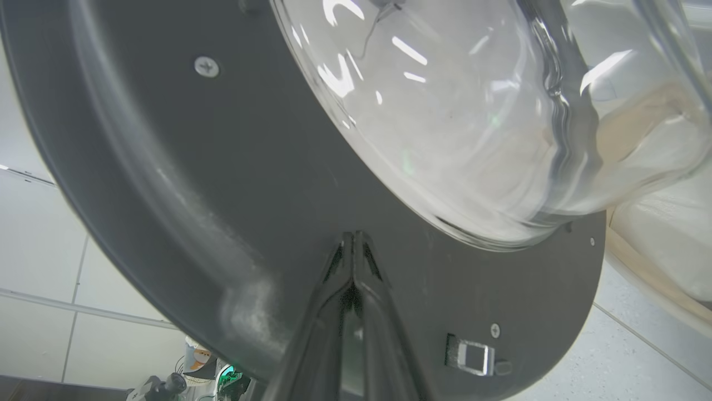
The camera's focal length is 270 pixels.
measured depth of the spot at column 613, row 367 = 38.9 centimetres
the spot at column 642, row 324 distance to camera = 38.3 centimetres
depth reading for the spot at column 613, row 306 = 41.9 centimetres
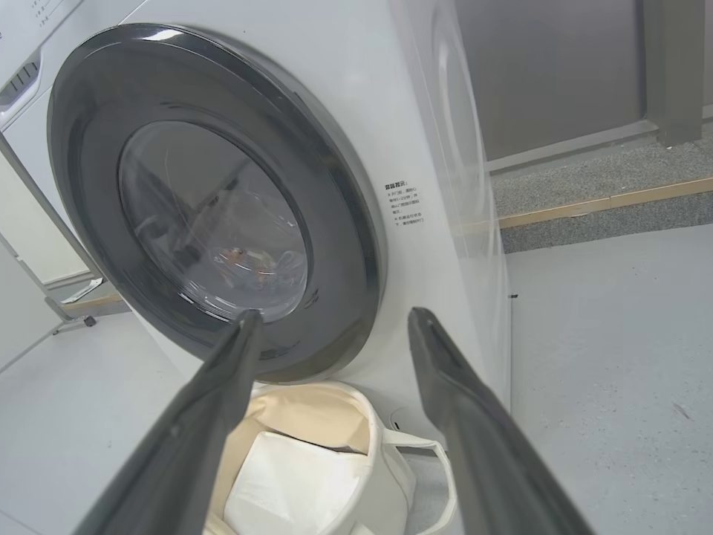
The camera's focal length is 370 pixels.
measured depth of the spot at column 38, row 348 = 197.3 centimetres
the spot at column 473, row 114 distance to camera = 63.3 centimetres
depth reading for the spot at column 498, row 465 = 6.4 centimetres
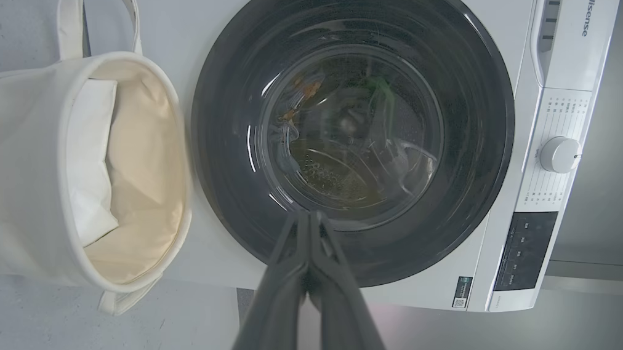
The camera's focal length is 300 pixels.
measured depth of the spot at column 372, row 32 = 45.2 centimetres
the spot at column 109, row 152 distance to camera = 50.7 centimetres
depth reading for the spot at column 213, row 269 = 59.2 centimetres
